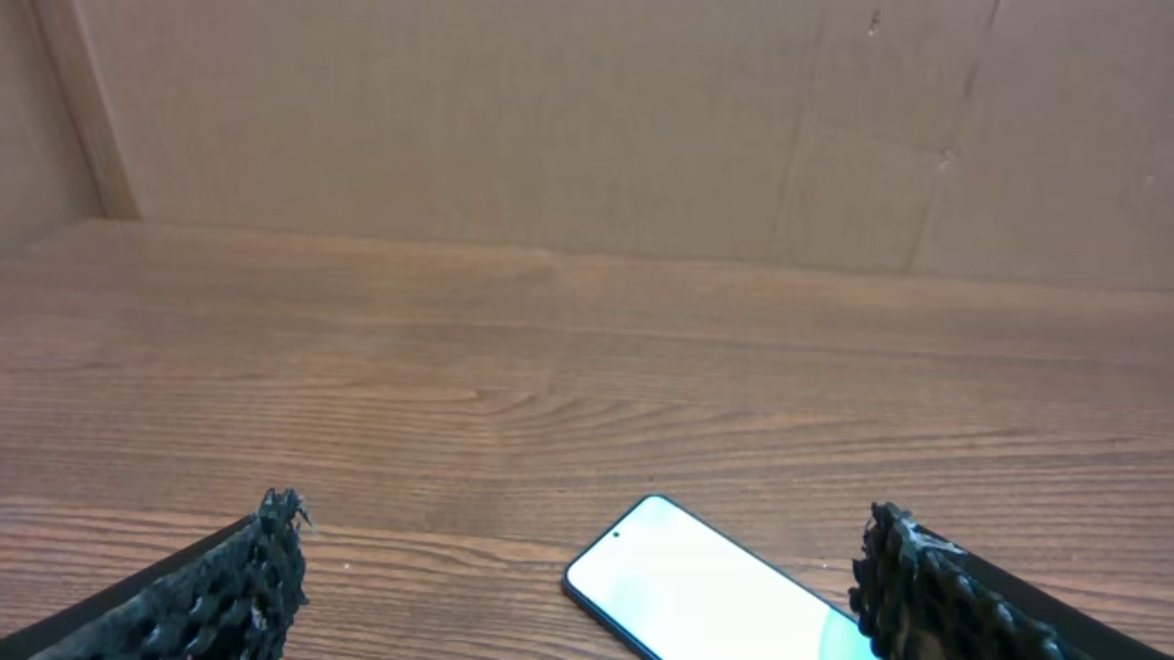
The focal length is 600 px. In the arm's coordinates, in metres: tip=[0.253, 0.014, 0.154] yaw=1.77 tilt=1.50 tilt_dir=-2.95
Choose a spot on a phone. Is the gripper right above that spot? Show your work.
Phone: at (690, 598)
Going straight down, the gripper lands: below the image
Error right in the image ≈ 0.058 m
Error up in the image ≈ 0.106 m
Image right, in the arm's axes = (cos(yaw), sin(yaw)) = (cos(1.77), sin(1.77)) = (-0.198, 0.980)
Image up, in the arm's axes = (-sin(yaw), cos(yaw)) = (-0.980, -0.198)
Move = error right × image right + error up × image up = 0.058 × (-0.198, 0.980) + 0.106 × (-0.980, -0.198) = (-0.115, 0.036) m
Target = tip + move = (0.253, 0.014) + (-0.115, 0.036) = (0.138, 0.050) m
Distance to move = √((-0.115)² + 0.036²) = 0.121 m
Lined up (within 0.02 m)? 0.121 ≥ 0.02, so no
